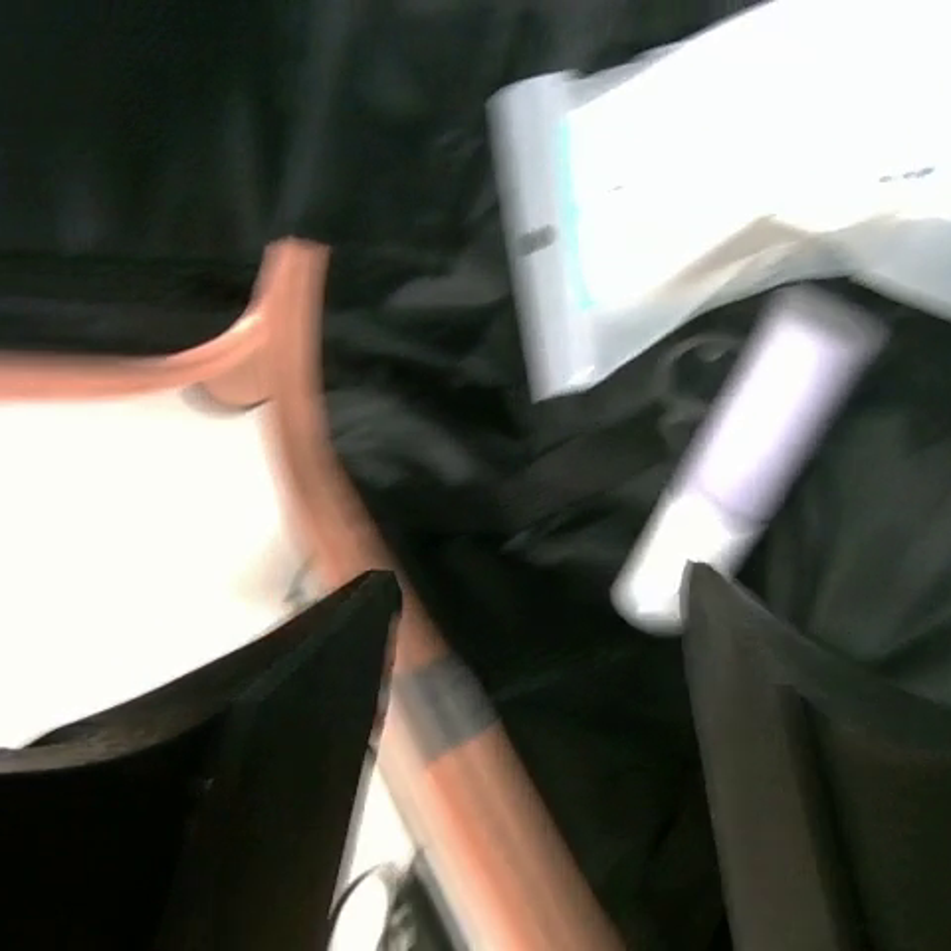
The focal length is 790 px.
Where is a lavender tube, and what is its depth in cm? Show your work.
Pixel: (751, 456)
Edge pixels: (657, 633), (839, 297)
Span in pixels = √((839 − 657)² + (633 − 297)²) = 382 px
Real span ≈ 12.3 cm
Depth = focal length × real span / span in pixels = 790 × 12.3 / 382 = 25.4 cm
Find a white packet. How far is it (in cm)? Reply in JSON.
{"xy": [761, 161], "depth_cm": 21.5}
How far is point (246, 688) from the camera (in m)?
0.09
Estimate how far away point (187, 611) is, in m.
0.61
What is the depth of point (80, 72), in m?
0.30
